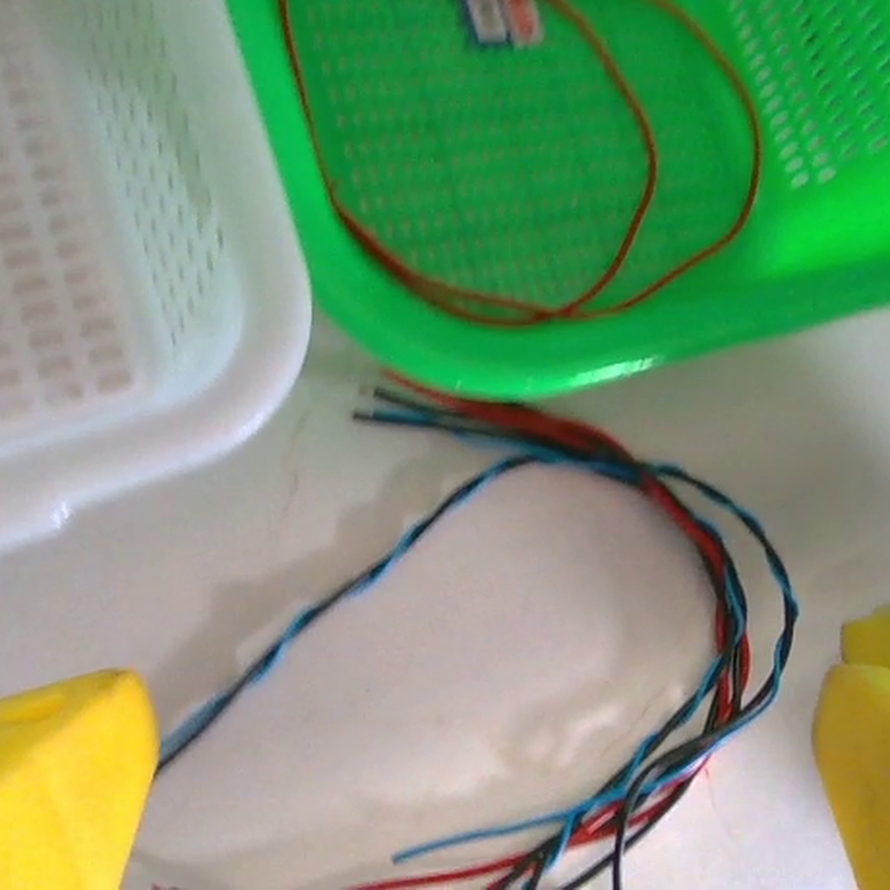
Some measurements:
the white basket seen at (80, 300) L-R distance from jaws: 13.2 centimeters to the left
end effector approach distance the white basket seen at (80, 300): 17.3 centimeters
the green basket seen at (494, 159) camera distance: 30.8 centimeters
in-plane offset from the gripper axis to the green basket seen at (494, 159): 0.6 centimeters to the right, 3.5 centimeters up
